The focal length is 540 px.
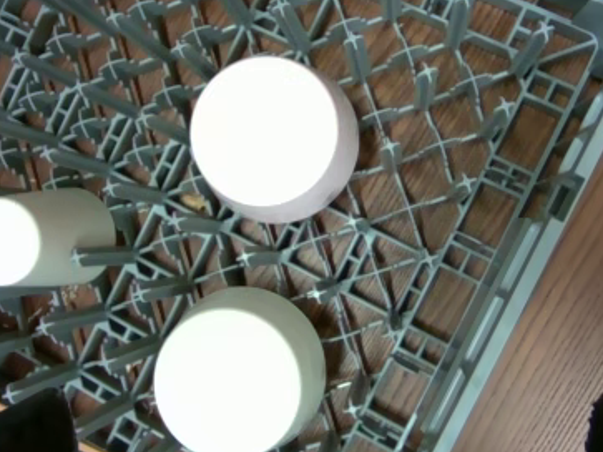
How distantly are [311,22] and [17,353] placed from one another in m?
0.371

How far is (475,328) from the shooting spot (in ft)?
1.211

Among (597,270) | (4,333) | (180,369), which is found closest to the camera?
(180,369)

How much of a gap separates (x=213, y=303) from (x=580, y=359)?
0.278 m

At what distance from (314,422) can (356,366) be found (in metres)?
0.054

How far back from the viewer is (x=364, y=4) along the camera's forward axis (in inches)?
16.82

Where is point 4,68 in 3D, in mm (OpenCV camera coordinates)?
(-256, -136, 475)

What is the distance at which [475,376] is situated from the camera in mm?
317

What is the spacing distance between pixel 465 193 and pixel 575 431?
20.0 centimetres

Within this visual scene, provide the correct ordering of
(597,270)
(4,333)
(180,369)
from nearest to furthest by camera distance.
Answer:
(180,369)
(597,270)
(4,333)

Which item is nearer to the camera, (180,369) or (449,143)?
(180,369)

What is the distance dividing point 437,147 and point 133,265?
260 millimetres

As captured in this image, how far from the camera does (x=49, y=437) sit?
90 mm

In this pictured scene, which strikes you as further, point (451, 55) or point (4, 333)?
point (4, 333)

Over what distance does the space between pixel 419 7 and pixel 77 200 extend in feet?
0.978

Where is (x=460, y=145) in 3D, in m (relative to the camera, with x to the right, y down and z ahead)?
(0.124, -0.062, 0.411)

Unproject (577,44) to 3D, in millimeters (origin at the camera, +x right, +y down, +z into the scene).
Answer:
(210, -138, 396)

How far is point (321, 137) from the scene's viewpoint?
0.342 metres

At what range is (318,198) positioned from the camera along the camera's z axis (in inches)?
14.37

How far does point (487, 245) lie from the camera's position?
0.403 meters

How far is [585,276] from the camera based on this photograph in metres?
0.400

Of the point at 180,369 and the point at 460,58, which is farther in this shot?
the point at 460,58

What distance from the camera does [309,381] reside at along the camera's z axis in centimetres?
35.5
